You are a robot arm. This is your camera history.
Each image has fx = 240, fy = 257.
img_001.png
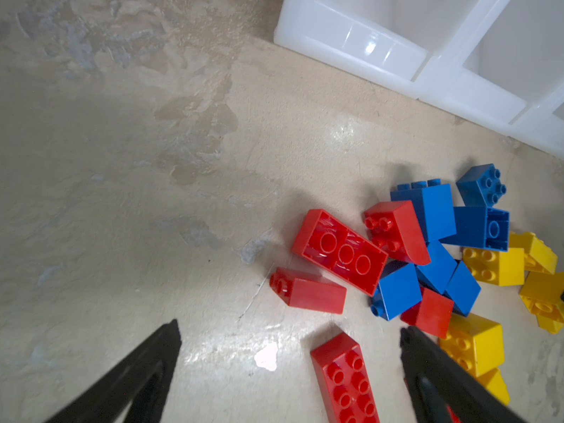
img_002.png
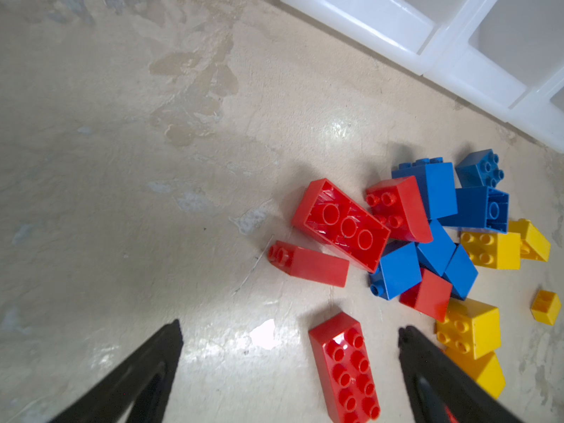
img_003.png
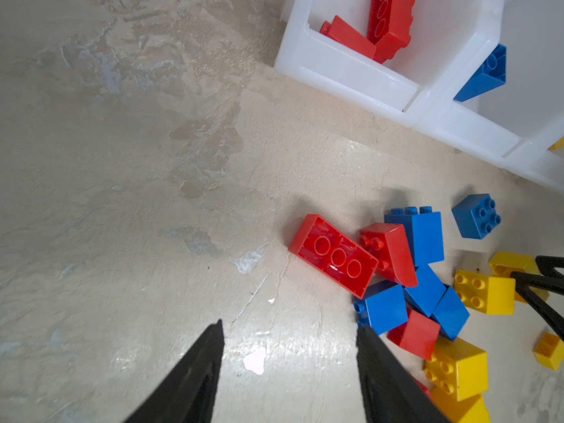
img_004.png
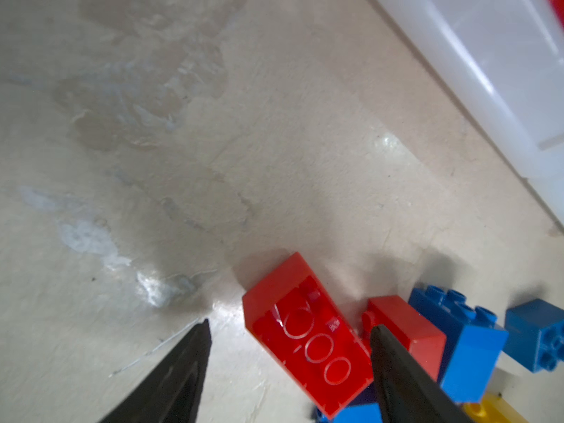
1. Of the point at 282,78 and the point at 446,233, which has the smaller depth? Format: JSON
{"answer": "point at 282,78"}
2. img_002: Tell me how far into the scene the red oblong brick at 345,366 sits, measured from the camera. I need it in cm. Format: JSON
{"answer_cm": 15.8}
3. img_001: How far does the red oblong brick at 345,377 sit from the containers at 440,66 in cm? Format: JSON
{"answer_cm": 21.5}
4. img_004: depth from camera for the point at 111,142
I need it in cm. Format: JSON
{"answer_cm": 8.8}
